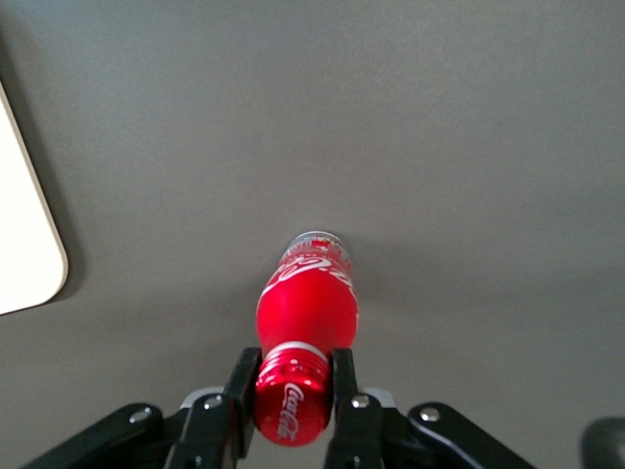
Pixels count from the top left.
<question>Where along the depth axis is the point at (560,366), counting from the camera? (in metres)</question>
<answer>That's 0.305m.</answer>
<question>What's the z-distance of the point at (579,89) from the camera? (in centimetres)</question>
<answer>Its depth is about 26.3cm.</answer>
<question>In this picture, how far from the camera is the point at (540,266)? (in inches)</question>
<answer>The camera is 11.4in from the point at (540,266).</answer>
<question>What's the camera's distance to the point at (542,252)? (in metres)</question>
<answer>0.288m from the camera.</answer>
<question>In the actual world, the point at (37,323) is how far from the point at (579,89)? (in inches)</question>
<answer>Straight line: 16.9in.</answer>
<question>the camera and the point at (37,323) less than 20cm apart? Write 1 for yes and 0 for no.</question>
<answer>0</answer>
